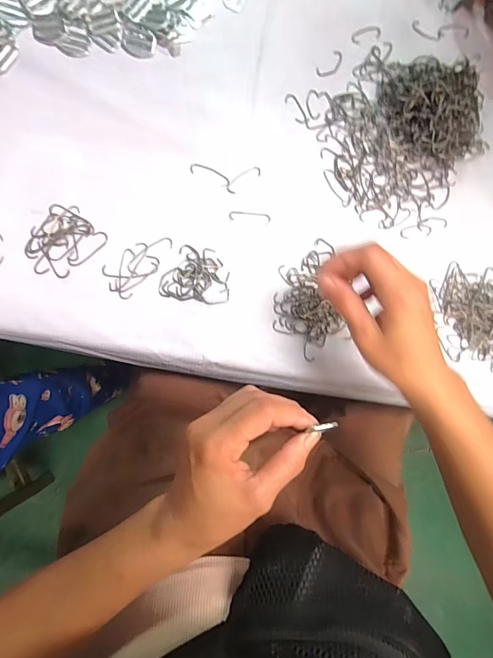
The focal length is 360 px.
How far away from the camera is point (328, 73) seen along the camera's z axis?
1.290 feet

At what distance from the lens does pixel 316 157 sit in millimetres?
384

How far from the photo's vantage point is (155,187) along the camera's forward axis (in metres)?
0.36

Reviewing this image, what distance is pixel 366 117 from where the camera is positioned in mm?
393

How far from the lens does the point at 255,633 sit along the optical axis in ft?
0.84

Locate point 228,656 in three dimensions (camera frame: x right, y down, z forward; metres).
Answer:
(-0.013, 0.232, 0.254)

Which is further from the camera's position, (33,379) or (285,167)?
(33,379)

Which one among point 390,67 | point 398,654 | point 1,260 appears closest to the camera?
point 398,654

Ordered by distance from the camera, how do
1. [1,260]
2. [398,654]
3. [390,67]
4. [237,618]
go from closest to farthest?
[398,654]
[237,618]
[1,260]
[390,67]

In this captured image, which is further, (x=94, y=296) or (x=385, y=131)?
(x=385, y=131)

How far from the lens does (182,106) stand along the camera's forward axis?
36.8 cm

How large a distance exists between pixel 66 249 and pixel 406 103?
14.82 inches

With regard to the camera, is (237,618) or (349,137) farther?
(349,137)

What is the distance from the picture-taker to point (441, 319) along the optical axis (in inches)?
15.19

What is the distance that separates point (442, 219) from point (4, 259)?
17.54 inches

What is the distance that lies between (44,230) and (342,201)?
0.30 metres

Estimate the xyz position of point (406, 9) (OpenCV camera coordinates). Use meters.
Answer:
(0.185, -0.368, 0.414)

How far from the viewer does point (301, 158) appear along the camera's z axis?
382mm

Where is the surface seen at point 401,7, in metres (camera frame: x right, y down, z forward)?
(0.177, -0.368, 0.412)

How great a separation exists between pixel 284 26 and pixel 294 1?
0.03 meters

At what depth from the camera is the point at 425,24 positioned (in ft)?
1.36

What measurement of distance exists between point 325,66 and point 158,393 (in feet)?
1.33

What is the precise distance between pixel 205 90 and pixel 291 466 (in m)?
0.37
